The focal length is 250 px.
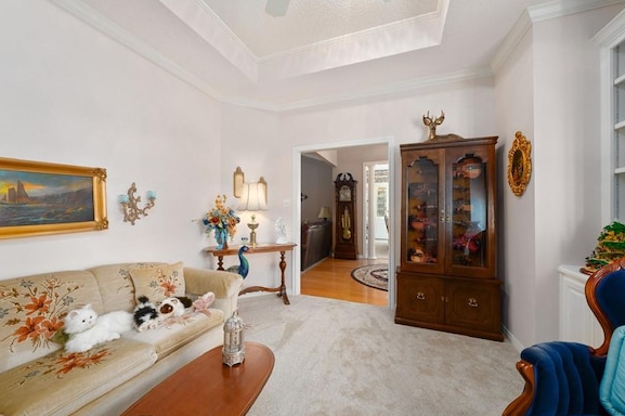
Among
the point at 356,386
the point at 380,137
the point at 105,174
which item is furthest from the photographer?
the point at 380,137

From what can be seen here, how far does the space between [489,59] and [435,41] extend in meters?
0.74

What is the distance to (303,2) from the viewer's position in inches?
86.6

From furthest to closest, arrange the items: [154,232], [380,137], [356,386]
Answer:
1. [380,137]
2. [154,232]
3. [356,386]

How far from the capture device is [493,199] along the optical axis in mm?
2528

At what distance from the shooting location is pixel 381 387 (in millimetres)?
1765

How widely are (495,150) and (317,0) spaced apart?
89.4 inches

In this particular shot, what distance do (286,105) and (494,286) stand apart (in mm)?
3439

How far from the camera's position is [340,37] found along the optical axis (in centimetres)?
271

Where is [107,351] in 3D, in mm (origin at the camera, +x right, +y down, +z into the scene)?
(-1221, 855, 1435)

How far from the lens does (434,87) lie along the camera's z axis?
3.07 meters

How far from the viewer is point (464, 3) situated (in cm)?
199

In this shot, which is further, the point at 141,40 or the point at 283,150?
the point at 283,150

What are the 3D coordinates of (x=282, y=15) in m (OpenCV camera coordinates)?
(-0.28, -1.77, 2.32)

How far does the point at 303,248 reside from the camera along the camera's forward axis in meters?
4.93

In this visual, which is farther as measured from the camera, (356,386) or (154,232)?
(154,232)

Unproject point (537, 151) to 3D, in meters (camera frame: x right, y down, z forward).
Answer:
(1.78, -0.45, 2.02)

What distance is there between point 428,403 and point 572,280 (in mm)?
1310

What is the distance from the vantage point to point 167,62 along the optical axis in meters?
2.65

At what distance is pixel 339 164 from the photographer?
6.87 metres

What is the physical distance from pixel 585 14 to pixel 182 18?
3161 millimetres

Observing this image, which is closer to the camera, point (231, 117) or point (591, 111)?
point (591, 111)

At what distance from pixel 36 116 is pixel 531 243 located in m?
3.89
